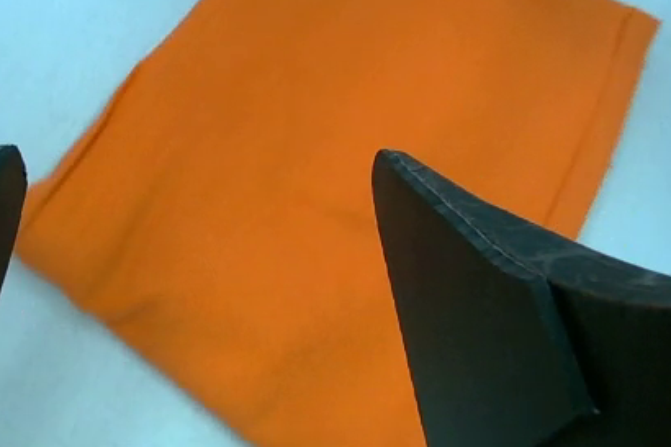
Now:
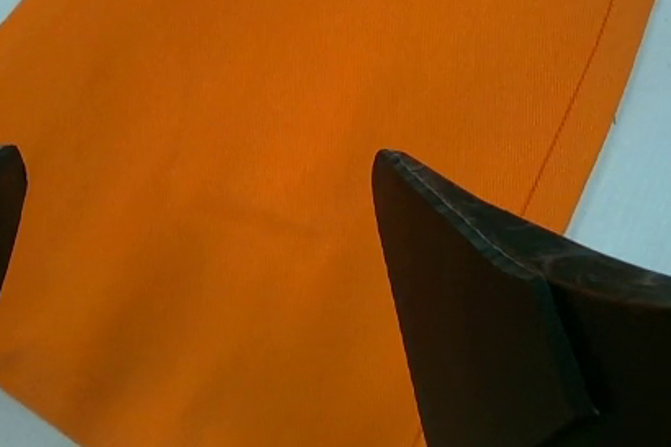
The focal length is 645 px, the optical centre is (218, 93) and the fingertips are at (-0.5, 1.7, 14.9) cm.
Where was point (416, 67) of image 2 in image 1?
[463, 115]
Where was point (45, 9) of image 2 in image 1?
[185, 47]
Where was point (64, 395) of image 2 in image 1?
[178, 349]
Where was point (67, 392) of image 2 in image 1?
[181, 346]
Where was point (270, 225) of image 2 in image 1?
[353, 222]
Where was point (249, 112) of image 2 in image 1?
[338, 136]
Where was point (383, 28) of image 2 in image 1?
[439, 85]
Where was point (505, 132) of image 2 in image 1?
[528, 167]
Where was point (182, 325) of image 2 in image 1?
[281, 296]
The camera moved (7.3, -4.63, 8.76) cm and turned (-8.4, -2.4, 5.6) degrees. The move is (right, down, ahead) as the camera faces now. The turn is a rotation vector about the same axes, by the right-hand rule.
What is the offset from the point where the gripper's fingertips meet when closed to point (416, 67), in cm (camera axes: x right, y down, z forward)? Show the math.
Same point in image 1: (463, 115)
Lens distortion: small
With the camera's turn undone = (463, 115) rotated by (8.4, 2.4, -5.6) degrees = (493, -6)
Shift in x = 493 - 416 = 77 px
Pixels from centre = 493 - 218 = 275 px
Depth = (focal length · move right - pixels from centre · move ahead) / shift = (645 · 7.3 - 275 · 8.76) / 77 = (4708.5 - 2409) / 77 = 2299.5 / 77 = 29.9 cm
Right of the camera = (x - centre x) · depth / focal length = (416 - 218) · 29.9 / 645 = 9.2 cm
Down from the camera = (y - centre y) · depth / focal length = (67 - 93) · 29.9 / 645 = -1.2 cm
From the fingertips = (right, down, depth) - fingertips = (9.2, -1.2, 29.9) - (-0.5, 1.7, 14.9) = (9.7, -2.9, 15.0) cm
If I closed now, would that point be between the fingertips? no
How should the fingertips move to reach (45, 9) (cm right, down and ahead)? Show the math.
Same point in image 1: (185, 47)
Lens distortion: small
With the camera's turn undone = (185, 47) rotated by (8.4, 2.4, -5.6) degrees = (203, -47)
Shift in x = 203 - 45 = 158 px
Pixels from centre = 203 - 218 = -15 px
Depth = (focal length · move right - pixels from centre · move ahead) / shift = (645 · 7.3 - (-15) · 8.76) / 158 = (4708.5 - (-131.4)) / 158 = 4839.9 / 158 = 30.6 cm
Right of the camera = (x - centre x) · depth / focal length = (45 - 218) · 30.6 / 645 = -8.2 cm
Down from the camera = (y - centre y) · depth / focal length = (9 - 93) · 30.6 / 645 = -4.0 cm
From the fingertips = (right, down, depth) - fingertips = (-8.2, -4.0, 30.6) - (-0.5, 1.7, 14.9) = (-7.7, -5.7, 15.7) cm
If I closed now, would that point be between the fingertips? no
